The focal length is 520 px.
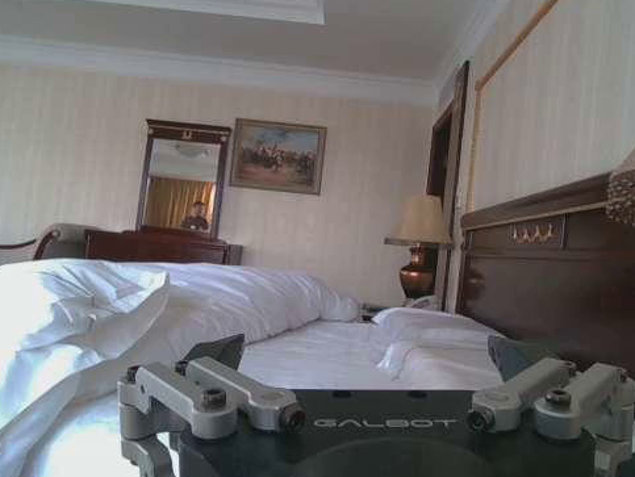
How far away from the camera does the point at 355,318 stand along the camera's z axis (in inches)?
97.98

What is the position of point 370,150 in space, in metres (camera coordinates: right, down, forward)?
(0.447, -0.743, 4.313)

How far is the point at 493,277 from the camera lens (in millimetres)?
2128

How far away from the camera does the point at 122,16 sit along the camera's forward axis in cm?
367.9

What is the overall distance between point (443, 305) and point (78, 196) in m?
3.146

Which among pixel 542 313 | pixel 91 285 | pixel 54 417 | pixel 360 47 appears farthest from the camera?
pixel 360 47

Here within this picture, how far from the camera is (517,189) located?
201.2 cm

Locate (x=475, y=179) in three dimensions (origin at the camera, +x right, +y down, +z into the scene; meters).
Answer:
(0.854, -0.320, 2.738)

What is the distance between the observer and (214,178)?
433.3 cm

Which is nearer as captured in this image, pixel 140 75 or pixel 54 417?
pixel 54 417

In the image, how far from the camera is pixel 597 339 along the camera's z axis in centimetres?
123.2

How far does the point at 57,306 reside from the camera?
838mm

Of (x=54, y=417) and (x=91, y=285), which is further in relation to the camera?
(x=91, y=285)

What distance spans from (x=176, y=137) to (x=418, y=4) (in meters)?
2.281

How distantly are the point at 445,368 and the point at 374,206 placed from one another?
3.149 m

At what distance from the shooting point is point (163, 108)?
172.82 inches

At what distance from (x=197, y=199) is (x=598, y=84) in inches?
135.31

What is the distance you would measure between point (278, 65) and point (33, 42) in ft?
6.799

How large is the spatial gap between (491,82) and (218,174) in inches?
96.39

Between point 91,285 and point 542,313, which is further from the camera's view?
point 542,313

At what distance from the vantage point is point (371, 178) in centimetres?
430.6

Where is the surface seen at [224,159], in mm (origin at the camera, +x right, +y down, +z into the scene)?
(-774, -661, 4331)

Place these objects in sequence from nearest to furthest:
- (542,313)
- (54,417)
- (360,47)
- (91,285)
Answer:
(54,417) < (91,285) < (542,313) < (360,47)
